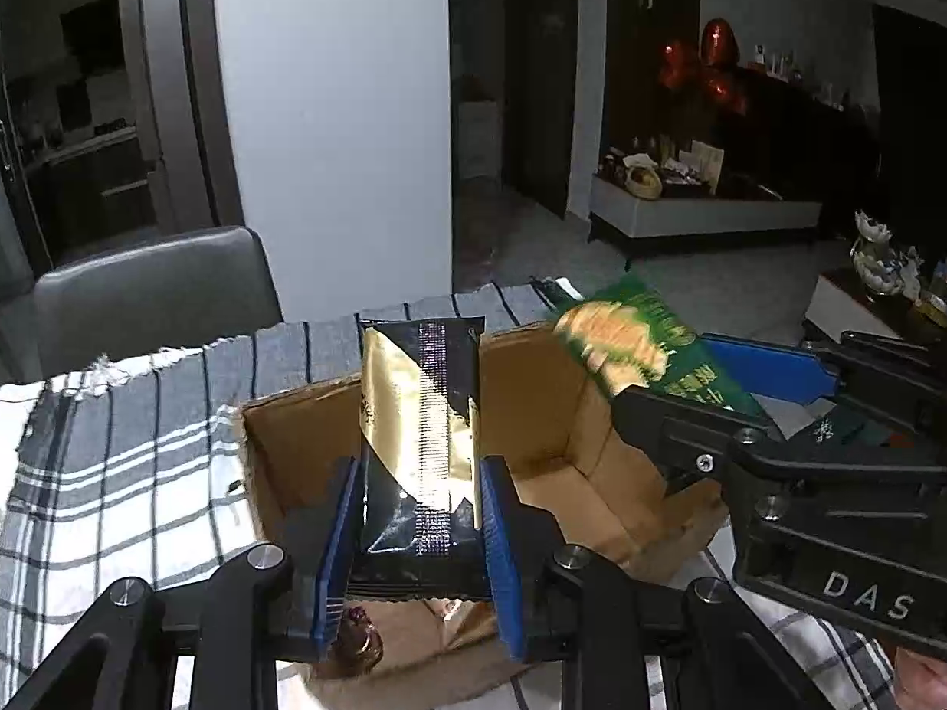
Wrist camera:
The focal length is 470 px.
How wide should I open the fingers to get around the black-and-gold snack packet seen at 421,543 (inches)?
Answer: about 1.2 in
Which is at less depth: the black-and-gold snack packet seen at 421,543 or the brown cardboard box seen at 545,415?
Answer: the black-and-gold snack packet
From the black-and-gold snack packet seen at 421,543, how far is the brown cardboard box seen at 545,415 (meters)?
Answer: about 0.242 m
